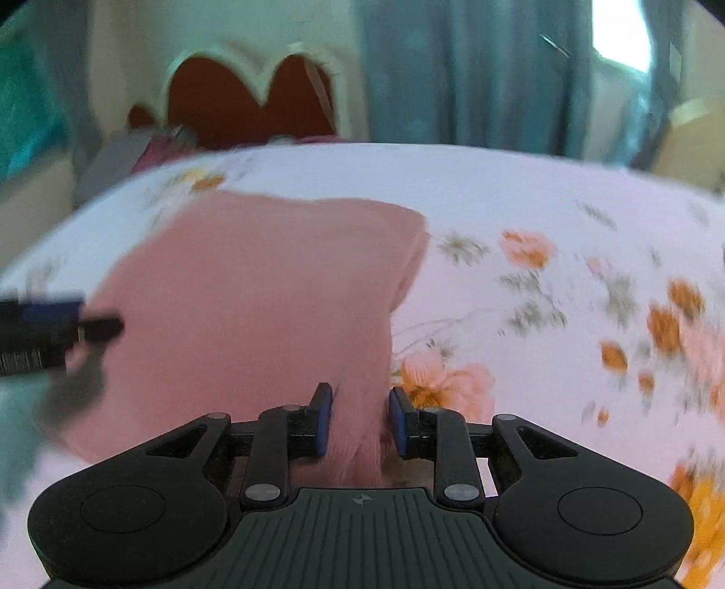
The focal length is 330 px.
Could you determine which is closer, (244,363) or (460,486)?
(460,486)

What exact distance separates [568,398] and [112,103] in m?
2.42

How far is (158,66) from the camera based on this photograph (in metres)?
1.21

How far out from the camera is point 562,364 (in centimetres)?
15.5

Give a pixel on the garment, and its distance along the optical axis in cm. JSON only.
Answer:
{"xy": [253, 300], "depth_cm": 17.2}

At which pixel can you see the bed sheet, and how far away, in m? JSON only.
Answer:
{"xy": [543, 317], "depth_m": 0.182}

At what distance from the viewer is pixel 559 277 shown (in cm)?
20.9

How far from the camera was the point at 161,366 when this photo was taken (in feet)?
0.48

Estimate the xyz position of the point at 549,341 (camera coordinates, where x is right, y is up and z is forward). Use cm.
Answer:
(10.7, -1.6, 16.8)

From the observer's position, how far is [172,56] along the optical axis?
1160 millimetres

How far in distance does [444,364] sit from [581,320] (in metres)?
0.10

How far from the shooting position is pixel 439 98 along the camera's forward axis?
1020mm

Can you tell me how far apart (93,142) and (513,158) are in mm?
2145

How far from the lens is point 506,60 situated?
851 mm

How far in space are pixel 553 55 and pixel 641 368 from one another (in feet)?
3.93

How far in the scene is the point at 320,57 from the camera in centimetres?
105.2

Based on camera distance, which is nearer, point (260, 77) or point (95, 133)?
point (260, 77)

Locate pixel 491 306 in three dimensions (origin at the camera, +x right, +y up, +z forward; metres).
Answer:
(0.081, 0.003, 0.194)

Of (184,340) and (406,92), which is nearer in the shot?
(184,340)
